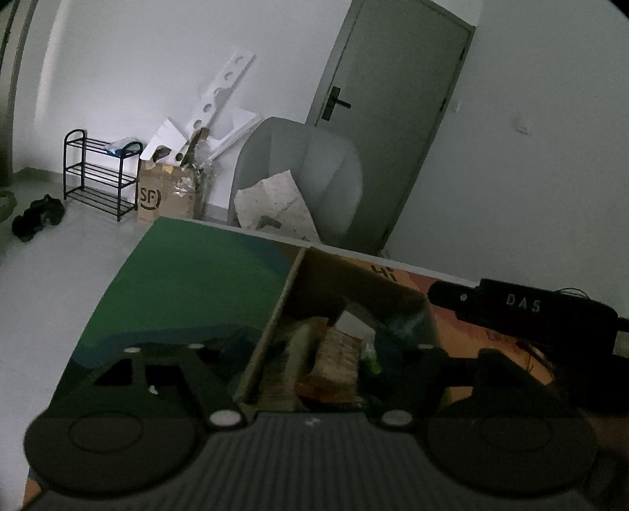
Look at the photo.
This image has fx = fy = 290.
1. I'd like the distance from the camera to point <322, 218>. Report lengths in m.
About 1.08 m
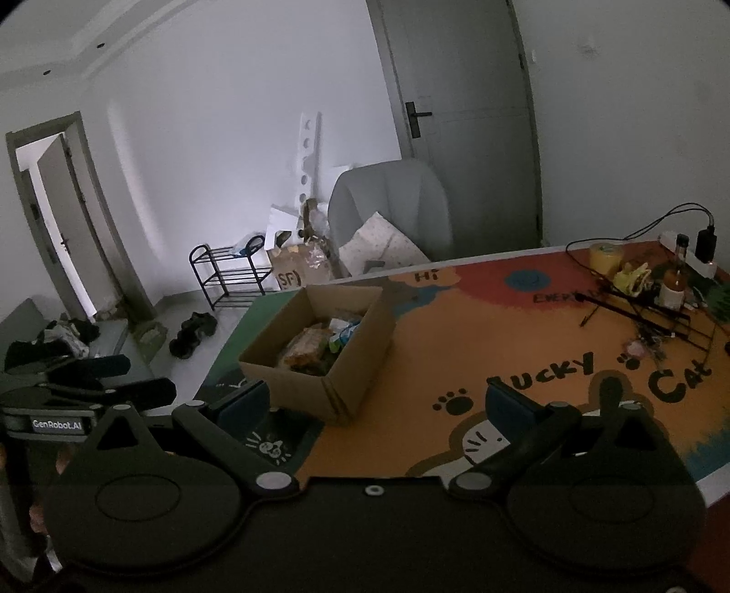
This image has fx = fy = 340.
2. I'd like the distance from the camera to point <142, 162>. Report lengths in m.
About 2.06 m
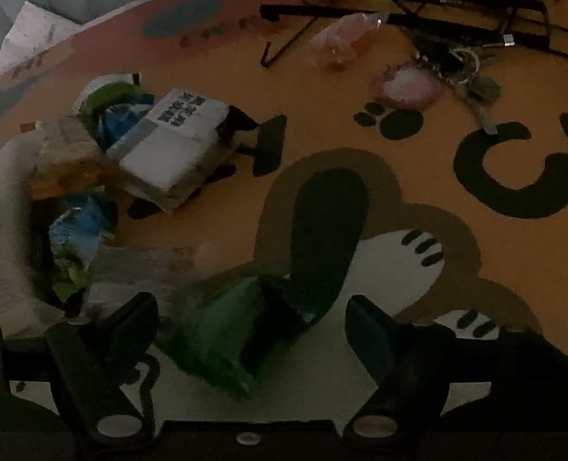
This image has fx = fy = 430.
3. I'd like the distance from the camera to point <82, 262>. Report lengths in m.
About 0.20 m
